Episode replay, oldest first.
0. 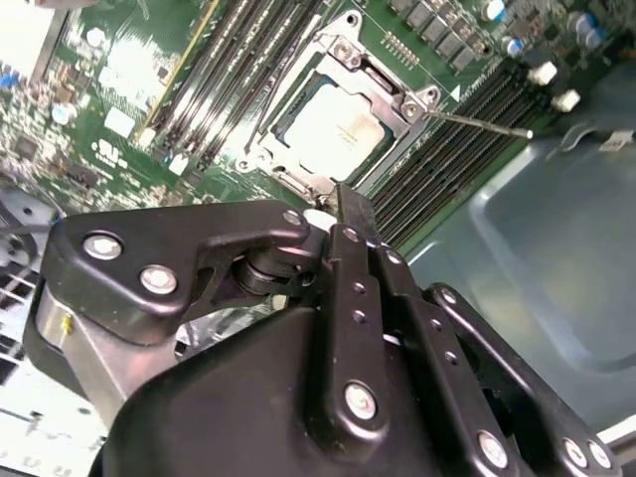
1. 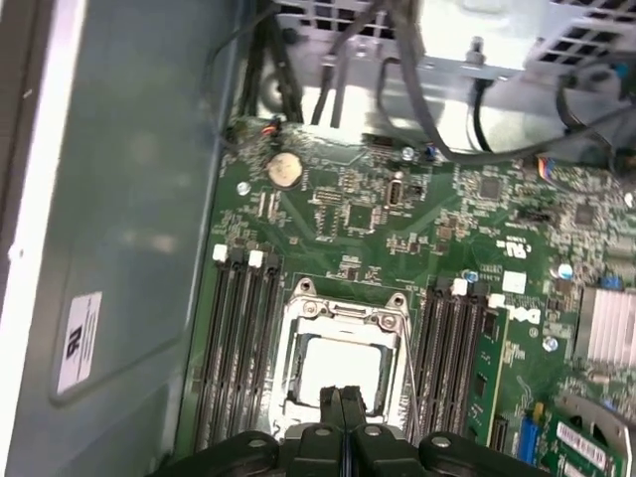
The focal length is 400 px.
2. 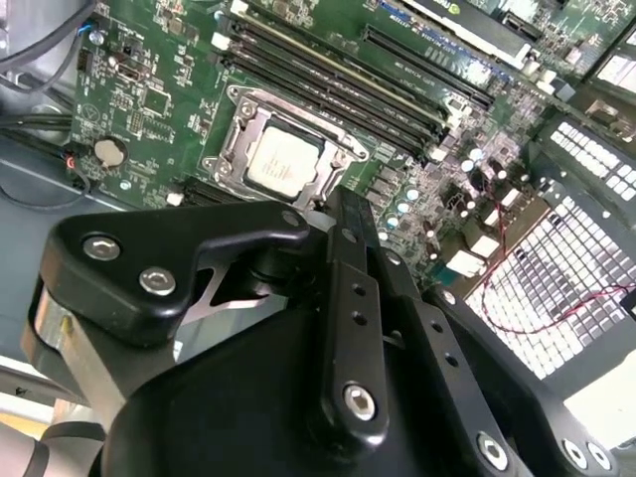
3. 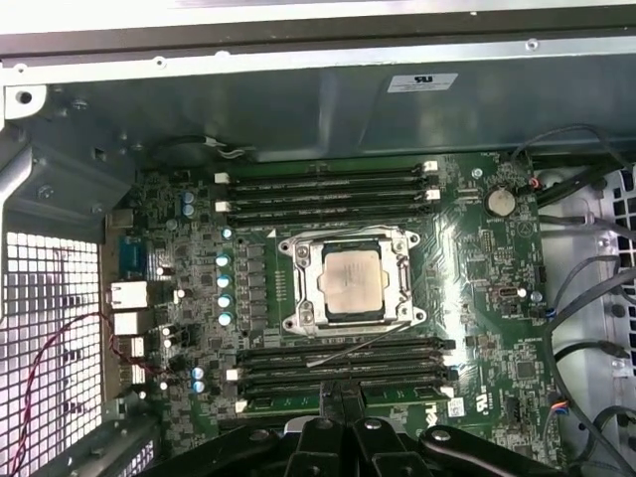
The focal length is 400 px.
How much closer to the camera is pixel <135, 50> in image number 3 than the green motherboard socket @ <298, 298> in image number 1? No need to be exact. 9 centimetres
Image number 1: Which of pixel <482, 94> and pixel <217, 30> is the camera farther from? pixel <482, 94>
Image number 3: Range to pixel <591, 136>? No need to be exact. 28 centimetres
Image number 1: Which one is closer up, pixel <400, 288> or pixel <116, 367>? pixel <116, 367>
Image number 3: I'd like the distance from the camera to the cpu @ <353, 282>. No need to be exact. 28 centimetres
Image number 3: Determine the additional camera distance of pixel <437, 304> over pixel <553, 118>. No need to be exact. 5 centimetres
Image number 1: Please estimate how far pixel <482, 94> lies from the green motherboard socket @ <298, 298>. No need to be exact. 17 centimetres
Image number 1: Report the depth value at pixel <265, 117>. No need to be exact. 26 centimetres
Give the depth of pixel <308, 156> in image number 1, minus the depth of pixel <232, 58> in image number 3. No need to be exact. 10 centimetres
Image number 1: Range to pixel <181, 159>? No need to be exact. 19 centimetres
